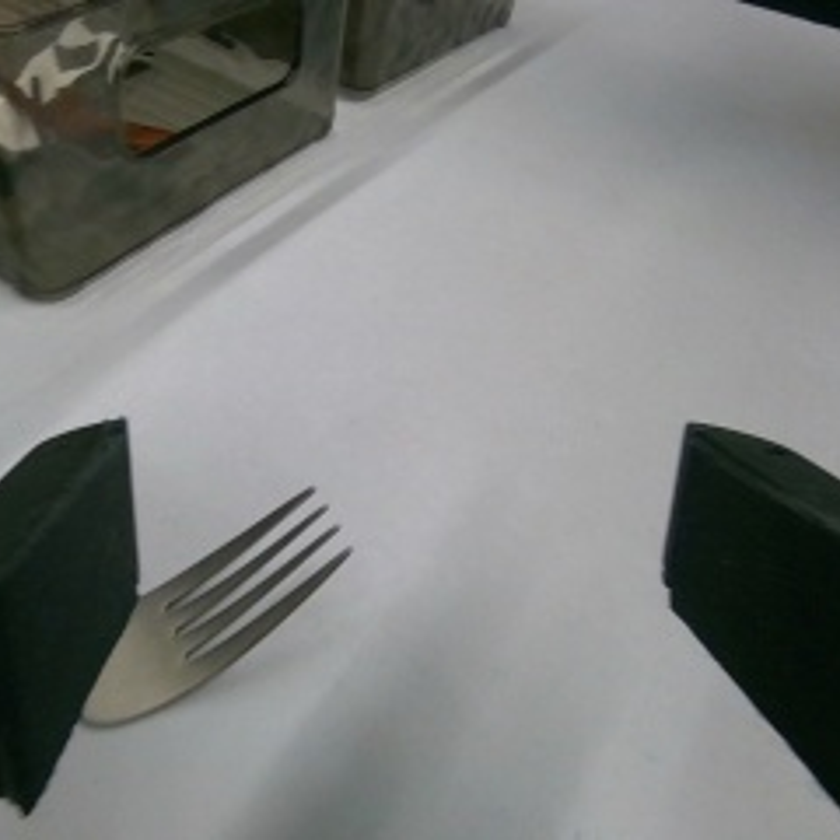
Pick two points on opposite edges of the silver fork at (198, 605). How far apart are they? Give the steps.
True span ≈ 2.2 cm
Opposite edges: (179, 576), (234, 661)
Apparent span = √((234 − 179)² + (661 − 576)²) = 101 px
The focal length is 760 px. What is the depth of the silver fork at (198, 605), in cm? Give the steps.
Depth = focal length × true span ÷ apparent span = 760 × 2.2 ÷ 101 = 16.6 cm
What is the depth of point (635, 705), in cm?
15.7
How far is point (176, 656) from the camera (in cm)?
15.1
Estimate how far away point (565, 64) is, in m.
0.377
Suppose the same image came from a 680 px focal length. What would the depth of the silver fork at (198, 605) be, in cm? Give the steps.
Depth = focal length × true span ÷ apparent span = 680 × 2.2 ÷ 101 = 14.8 cm
